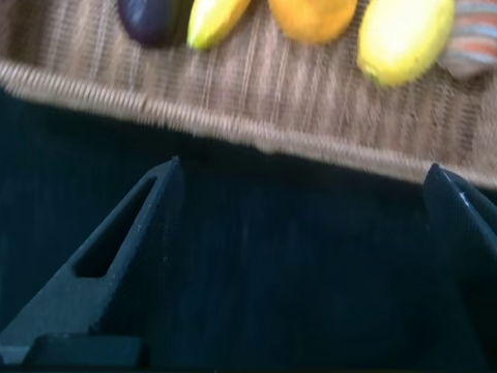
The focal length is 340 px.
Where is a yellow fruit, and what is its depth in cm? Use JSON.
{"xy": [408, 25], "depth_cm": 22.3}
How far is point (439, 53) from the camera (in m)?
0.243
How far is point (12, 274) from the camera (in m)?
0.249
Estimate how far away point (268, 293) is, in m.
0.276
